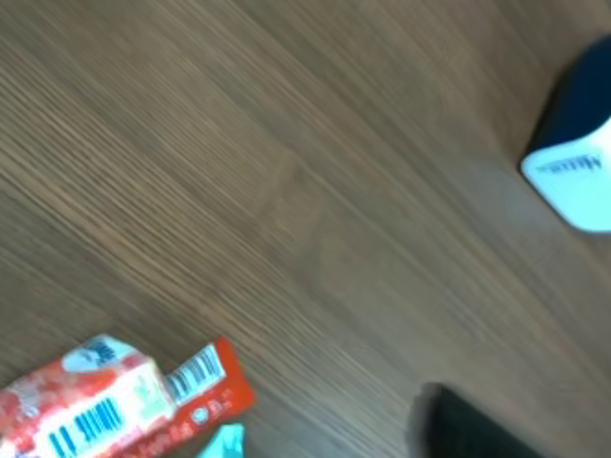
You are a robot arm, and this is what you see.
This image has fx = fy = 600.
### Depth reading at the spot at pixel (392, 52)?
354 mm

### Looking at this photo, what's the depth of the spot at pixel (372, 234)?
342 mm

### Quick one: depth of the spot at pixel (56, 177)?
239 mm

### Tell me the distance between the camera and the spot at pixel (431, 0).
373 mm

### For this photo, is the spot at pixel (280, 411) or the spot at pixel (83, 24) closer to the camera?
the spot at pixel (83, 24)

